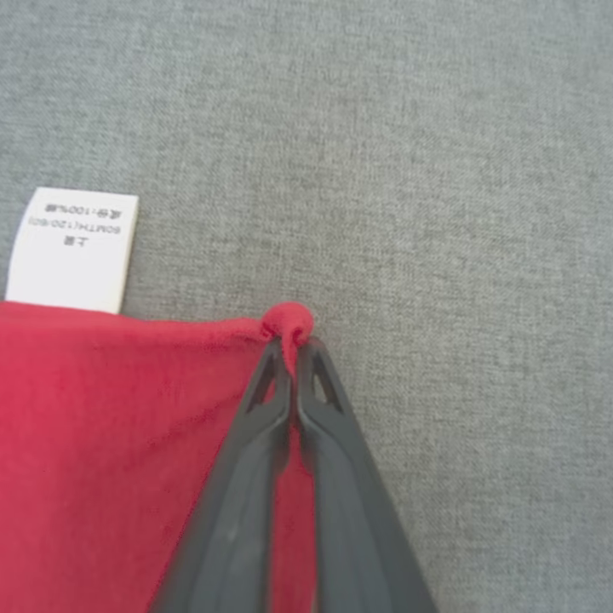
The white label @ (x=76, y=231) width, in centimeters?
Approximately 2.8 centimeters.

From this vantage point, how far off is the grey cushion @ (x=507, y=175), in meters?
Approximately 0.122 meters.

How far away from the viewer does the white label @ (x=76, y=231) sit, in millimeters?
Approximately 105 millimeters.

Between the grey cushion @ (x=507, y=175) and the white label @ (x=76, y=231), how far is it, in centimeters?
Approximately 12.0 centimeters.

